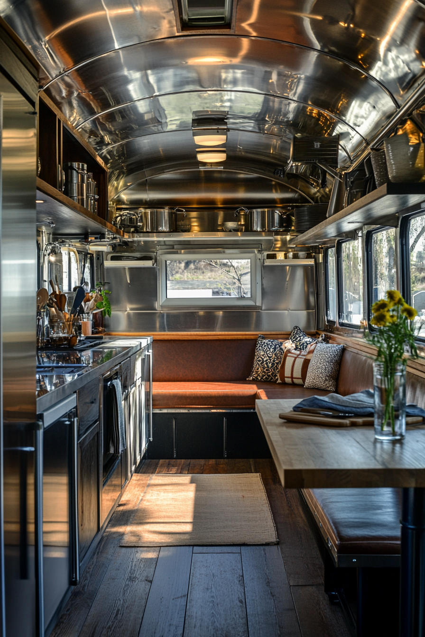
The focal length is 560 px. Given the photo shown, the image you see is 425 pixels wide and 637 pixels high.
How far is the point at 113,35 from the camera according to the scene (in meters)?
2.92

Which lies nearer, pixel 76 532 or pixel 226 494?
pixel 76 532

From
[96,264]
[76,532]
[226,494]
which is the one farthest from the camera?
[96,264]

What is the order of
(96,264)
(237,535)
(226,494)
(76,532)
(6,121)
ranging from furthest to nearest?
(96,264) > (226,494) > (237,535) > (76,532) > (6,121)

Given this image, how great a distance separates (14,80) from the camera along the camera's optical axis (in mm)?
1612

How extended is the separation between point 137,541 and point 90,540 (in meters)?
0.54

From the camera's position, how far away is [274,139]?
4.79m

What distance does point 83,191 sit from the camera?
354 centimetres

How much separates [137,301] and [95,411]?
3.30 meters

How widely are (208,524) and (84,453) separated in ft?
3.88

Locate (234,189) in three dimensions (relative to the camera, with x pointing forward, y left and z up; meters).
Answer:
(5.86, -0.23, 1.36)

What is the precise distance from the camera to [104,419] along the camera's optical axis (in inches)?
117

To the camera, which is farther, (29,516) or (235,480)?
(235,480)

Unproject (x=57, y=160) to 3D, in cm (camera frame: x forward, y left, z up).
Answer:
(304, 84, 86)

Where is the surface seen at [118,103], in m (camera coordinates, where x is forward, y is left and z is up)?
(3.89, 0.66, 1.50)

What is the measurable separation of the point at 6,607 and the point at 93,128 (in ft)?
11.6

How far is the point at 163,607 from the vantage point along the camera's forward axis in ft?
7.93

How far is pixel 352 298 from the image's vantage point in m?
5.15

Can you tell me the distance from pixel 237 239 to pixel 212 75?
96.4 inches

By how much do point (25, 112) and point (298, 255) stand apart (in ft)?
14.7

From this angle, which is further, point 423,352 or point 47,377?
point 423,352

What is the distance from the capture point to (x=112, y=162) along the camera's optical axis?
5160 mm

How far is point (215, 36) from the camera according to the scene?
3.00m
